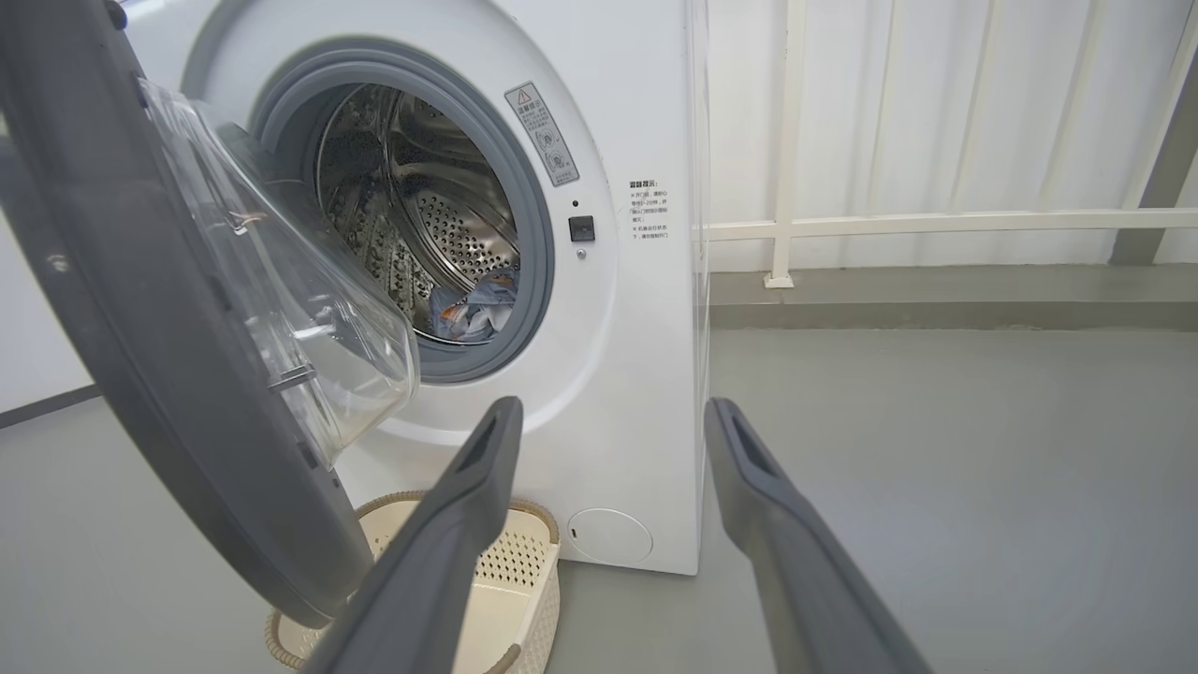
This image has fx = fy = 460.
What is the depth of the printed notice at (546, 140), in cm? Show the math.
Physical span ≈ 8.0 cm
Opposite edges: (518, 87), (569, 181)
Span in the image = √((569 − 518)² + (181 − 87)²) = 107 px
Depth = focal length × physical span ÷ span in the image = 460 × 8.0 ÷ 107 = 34.4 cm
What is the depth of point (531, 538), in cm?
53.7
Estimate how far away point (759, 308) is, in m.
1.05
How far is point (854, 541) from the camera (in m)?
0.58
